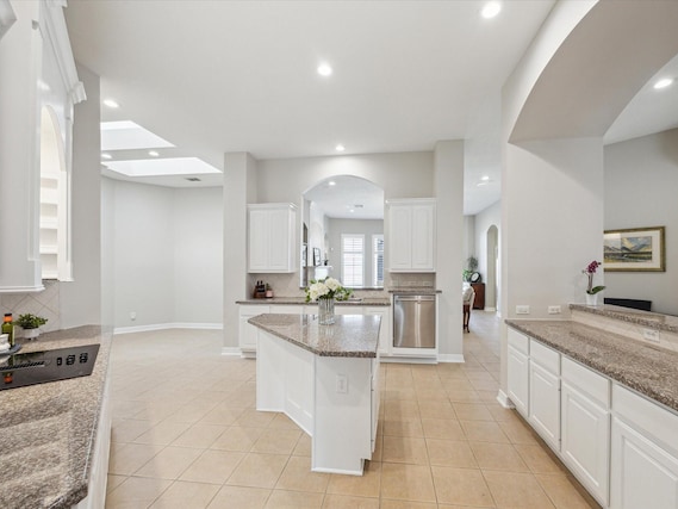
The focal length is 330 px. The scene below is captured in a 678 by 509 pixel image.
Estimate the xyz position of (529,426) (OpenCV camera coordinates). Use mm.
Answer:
(1671, 1501, 2811)

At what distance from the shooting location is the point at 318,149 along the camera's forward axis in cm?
511

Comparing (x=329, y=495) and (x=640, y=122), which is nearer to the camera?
(x=329, y=495)

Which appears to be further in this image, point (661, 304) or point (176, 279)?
point (176, 279)

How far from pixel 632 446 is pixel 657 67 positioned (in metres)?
2.53

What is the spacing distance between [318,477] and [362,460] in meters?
0.32

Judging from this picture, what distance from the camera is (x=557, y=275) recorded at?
3037 mm

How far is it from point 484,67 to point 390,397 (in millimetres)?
3387

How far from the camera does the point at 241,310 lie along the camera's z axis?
4982 mm

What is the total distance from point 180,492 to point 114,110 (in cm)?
398

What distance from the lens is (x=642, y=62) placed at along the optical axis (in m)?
2.24

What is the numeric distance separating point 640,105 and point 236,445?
548 cm

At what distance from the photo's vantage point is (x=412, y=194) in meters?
5.15

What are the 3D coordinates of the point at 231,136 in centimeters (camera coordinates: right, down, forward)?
(-151, -167, 463)

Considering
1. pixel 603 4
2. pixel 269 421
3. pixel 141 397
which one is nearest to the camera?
pixel 603 4

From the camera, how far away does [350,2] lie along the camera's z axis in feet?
7.35

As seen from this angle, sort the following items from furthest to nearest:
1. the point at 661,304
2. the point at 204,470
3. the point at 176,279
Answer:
1. the point at 176,279
2. the point at 661,304
3. the point at 204,470

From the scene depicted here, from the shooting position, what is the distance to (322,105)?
3719mm

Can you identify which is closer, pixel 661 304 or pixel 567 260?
pixel 567 260

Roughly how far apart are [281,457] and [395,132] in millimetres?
3946

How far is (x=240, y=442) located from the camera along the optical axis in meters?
2.61

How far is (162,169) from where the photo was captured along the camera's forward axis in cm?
640

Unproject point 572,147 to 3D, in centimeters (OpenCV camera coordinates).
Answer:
(224, -103, 307)
